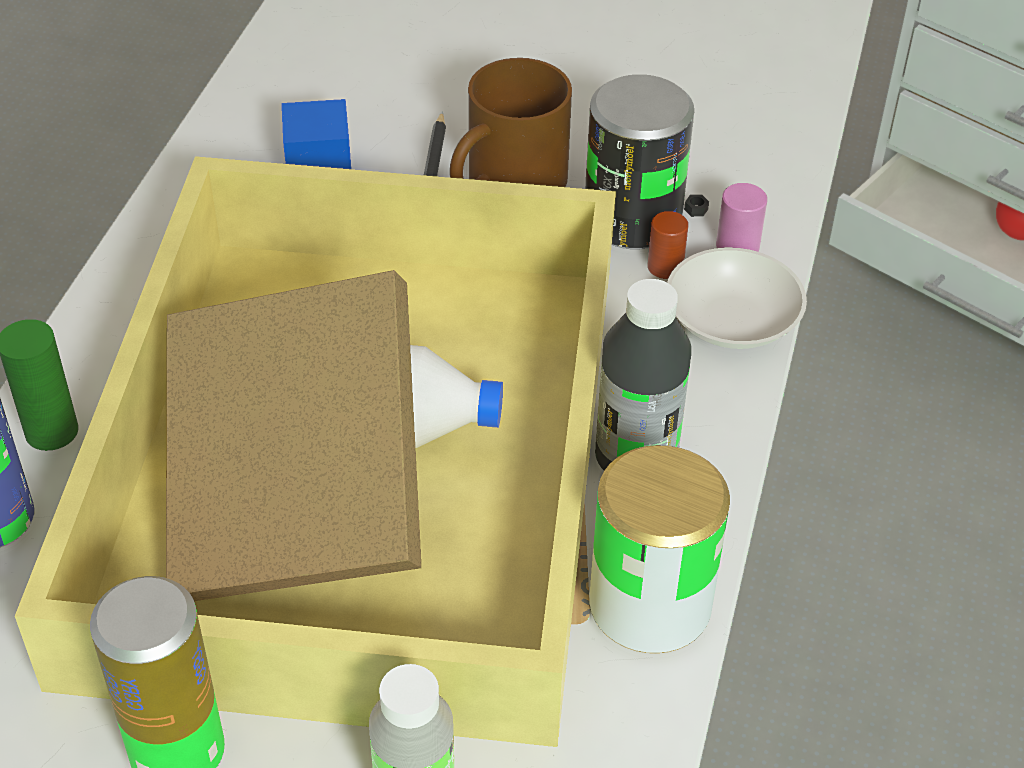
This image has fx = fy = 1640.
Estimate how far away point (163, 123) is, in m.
2.729
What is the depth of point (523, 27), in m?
1.412
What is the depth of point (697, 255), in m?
1.177
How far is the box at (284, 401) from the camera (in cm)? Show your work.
Physical size: about 18.3 cm
Edges: (279, 293), (294, 586)
Size in the image = sqrt((294 - 279)^2 + (586 - 293)^2) = 293 px
Distance = focal length * physical size / size in the image = 1640 * 18.3 / 293 = 102.4 cm
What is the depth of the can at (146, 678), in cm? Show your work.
Physical size: about 5.2 cm
Edges: (107, 687), (208, 665)
Size in the image = sqrt((208 - 107)^2 + (687 - 665)^2) = 103 px
Distance = focal length * physical size / size in the image = 1640 * 5.2 / 103 = 82.8 cm
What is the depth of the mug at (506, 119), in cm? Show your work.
Physical size: about 7.4 cm
Edges: (468, 116), (569, 124)
Size in the image = sqrt((569 - 468)^2 + (124 - 116)^2) = 101 px
Distance = focal length * physical size / size in the image = 1640 * 7.4 / 101 = 120.2 cm
